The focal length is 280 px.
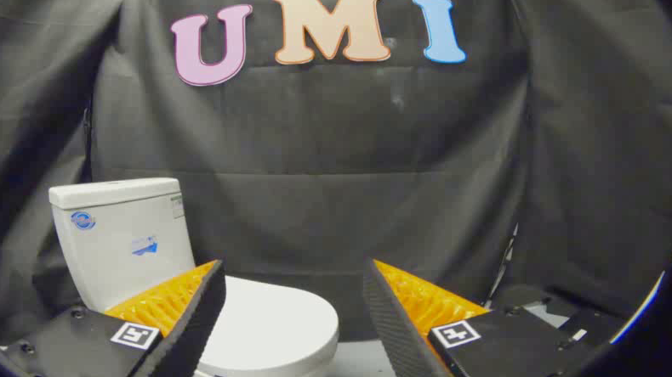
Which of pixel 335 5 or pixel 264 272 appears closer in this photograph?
pixel 335 5

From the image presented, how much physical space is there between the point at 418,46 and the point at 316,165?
0.535 metres

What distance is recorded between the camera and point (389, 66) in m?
0.740

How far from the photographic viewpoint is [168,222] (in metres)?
0.605

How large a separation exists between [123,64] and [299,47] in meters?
0.694

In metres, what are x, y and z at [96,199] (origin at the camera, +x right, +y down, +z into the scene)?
(-0.469, 0.042, 0.403)

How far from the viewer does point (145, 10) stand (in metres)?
0.663

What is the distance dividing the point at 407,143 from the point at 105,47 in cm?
123.2

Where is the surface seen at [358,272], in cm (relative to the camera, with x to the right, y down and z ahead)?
(7.8, 31.1, 86.4)

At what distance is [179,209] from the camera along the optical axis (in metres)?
0.644

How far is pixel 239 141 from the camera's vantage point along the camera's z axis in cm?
79.1

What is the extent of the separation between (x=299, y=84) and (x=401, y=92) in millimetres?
300

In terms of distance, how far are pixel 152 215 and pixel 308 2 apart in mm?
825

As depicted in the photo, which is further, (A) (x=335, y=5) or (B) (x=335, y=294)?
(B) (x=335, y=294)

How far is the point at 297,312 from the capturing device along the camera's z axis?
48.0cm

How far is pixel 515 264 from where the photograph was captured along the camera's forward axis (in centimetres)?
84.1

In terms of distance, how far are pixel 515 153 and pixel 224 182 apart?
96.1 cm

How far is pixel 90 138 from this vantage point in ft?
2.506

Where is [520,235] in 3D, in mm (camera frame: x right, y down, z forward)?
(669, 214, 836)

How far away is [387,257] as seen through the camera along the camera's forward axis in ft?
2.819
